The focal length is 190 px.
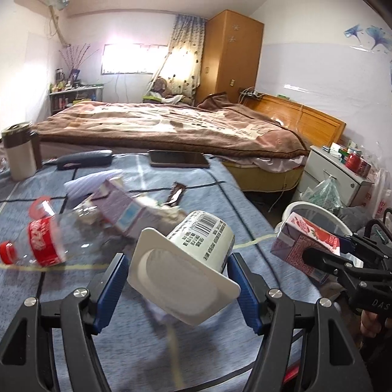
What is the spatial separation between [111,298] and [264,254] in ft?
0.79

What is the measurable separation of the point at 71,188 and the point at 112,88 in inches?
106.15

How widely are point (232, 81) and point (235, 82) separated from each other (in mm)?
50

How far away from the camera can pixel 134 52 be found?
6.615 feet

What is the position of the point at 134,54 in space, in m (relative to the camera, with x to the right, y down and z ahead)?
(-0.822, -2.098, 2.023)

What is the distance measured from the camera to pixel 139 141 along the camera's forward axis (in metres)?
0.73

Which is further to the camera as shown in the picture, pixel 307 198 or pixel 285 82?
pixel 285 82

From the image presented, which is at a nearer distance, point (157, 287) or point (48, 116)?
point (157, 287)

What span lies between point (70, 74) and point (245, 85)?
94.56 inches

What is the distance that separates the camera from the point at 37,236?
0.475ft

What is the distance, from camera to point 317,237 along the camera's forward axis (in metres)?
0.15

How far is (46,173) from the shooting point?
33.6 cm

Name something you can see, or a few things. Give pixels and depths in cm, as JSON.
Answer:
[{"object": "white yogurt cup", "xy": [189, 268], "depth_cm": 9.0}, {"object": "purple carton", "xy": [125, 211], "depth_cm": 18.0}, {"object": "phone", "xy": [178, 158], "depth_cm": 47.9}, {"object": "white nightstand", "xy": [333, 174], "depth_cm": 79.8}, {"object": "snack wrapper", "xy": [175, 192], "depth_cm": 34.4}, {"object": "cola bottle", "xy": [44, 243], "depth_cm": 14.7}]

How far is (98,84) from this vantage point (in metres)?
2.03

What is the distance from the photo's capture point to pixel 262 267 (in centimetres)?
23.8

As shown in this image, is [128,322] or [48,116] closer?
[128,322]

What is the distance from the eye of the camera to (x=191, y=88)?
2491 millimetres

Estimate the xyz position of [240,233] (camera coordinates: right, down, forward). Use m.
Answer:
(0.074, 0.060, 0.296)
